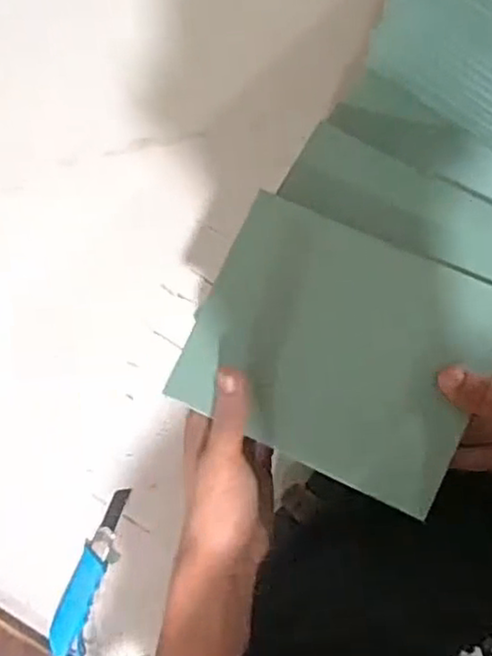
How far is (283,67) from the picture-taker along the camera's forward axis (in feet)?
2.195

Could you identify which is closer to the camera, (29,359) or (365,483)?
(365,483)

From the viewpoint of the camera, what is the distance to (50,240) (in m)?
0.742

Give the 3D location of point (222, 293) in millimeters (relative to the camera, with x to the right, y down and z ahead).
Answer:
(-16, -23, 444)

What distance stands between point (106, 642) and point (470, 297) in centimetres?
56.4

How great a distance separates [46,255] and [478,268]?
1.596 ft

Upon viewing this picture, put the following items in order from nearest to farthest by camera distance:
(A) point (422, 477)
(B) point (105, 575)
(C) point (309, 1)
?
1. (A) point (422, 477)
2. (C) point (309, 1)
3. (B) point (105, 575)

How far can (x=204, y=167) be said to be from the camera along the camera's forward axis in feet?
2.259

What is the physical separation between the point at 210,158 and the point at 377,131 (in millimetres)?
257

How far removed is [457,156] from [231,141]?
28.2 cm

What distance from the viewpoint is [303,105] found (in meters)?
0.676

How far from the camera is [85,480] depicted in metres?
0.733

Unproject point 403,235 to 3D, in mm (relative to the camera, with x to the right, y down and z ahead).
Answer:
(112, -66, 462)

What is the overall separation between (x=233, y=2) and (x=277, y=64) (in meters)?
0.072

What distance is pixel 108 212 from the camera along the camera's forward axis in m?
0.729

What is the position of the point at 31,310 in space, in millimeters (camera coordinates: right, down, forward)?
(-240, -20, 752)

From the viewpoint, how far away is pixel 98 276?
2.431 ft

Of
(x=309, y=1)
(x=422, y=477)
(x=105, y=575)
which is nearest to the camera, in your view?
(x=422, y=477)

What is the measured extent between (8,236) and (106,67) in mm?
216

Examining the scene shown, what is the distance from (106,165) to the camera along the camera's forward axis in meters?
0.726

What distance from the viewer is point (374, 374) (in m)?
0.429

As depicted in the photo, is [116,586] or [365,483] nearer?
[365,483]

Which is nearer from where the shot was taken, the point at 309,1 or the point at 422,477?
the point at 422,477
